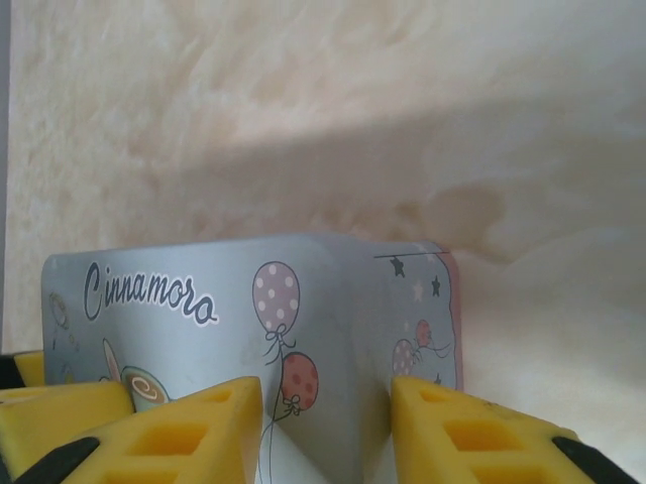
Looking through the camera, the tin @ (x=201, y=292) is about 11.3 cm away.
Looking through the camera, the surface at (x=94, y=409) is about 12.3 cm away.
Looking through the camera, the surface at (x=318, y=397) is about 8.8 cm away.
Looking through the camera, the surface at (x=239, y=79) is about 21.0 cm away.
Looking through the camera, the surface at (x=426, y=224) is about 14.9 cm away.
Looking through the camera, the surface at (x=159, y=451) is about 7.2 cm away.
